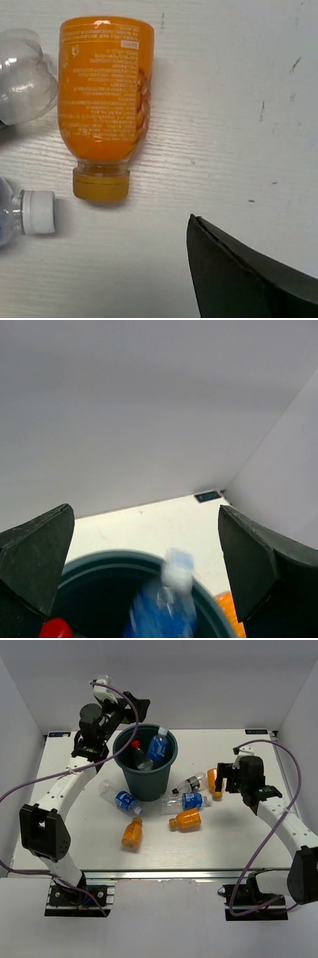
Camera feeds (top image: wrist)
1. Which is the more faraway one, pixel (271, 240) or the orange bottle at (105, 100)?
pixel (271, 240)
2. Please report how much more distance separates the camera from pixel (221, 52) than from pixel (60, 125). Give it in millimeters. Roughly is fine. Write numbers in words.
sixty millimetres
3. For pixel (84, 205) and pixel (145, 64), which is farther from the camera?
pixel (84, 205)
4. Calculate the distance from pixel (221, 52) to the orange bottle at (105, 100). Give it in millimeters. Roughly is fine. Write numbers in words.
one hundred nineteen millimetres
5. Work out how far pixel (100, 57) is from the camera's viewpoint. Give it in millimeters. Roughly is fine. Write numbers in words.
two hundred thirty-one millimetres
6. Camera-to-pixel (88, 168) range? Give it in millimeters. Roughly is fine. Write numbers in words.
two hundred fifty-seven millimetres
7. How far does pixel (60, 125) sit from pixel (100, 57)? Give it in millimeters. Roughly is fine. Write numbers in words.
fifty-two millimetres
